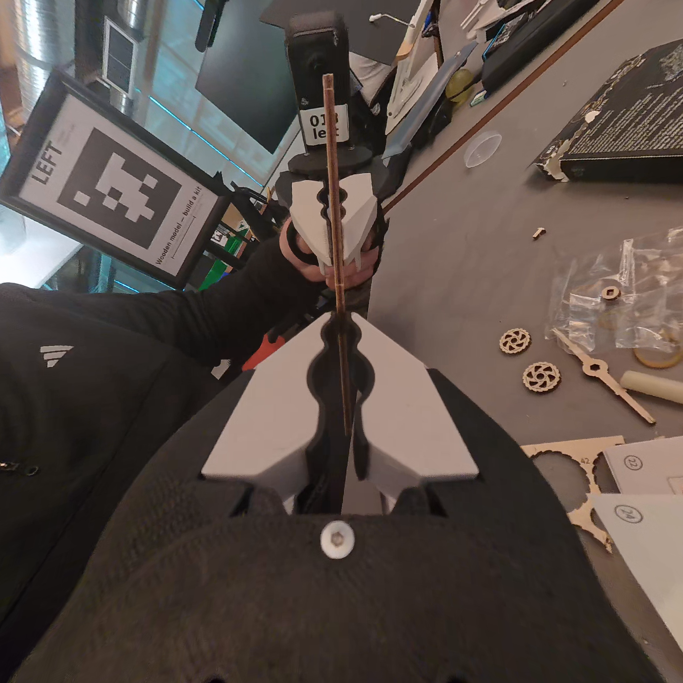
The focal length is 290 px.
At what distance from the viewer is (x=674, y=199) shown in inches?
7.18

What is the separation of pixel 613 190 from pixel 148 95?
584.9 cm

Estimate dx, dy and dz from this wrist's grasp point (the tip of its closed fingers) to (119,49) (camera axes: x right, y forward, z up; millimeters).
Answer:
(-2577, 3177, 3380)

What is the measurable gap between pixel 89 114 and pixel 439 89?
24.11 inches

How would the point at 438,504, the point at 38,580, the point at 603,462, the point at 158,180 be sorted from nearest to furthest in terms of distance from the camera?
1. the point at 438,504
2. the point at 603,462
3. the point at 38,580
4. the point at 158,180

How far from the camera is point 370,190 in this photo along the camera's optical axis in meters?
0.20

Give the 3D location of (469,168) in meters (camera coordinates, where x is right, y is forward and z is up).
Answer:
(0.173, 0.388, 0.234)

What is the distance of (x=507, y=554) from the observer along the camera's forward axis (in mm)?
48

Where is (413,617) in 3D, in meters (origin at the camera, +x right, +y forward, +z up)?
(0.010, 0.041, -0.040)

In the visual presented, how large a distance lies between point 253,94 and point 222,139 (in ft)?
6.17

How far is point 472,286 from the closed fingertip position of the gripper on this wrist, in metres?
0.19

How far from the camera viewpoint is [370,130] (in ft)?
5.80

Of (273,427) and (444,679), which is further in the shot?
(273,427)

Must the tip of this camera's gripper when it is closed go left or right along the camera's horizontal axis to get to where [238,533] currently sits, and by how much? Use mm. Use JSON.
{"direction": "left", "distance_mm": 18}

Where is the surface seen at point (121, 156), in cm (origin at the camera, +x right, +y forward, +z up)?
(-41.3, 53.8, 34.7)

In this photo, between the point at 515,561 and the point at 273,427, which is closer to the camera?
the point at 515,561

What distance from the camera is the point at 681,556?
0.302 ft

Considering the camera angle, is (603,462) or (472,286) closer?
(603,462)

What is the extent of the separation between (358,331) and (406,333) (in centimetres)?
22.3

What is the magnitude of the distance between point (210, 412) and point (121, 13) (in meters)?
5.44

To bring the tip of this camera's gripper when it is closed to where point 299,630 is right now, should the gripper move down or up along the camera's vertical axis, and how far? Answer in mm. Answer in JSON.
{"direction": "down", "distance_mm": 55}

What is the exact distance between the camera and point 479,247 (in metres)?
0.30

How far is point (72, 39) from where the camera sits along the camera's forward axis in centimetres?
257.6

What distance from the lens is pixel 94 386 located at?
0.28m

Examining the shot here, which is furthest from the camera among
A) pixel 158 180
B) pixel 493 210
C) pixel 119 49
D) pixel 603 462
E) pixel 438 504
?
pixel 119 49

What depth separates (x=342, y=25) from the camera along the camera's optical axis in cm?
19.2

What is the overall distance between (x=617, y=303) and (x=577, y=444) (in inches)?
3.66
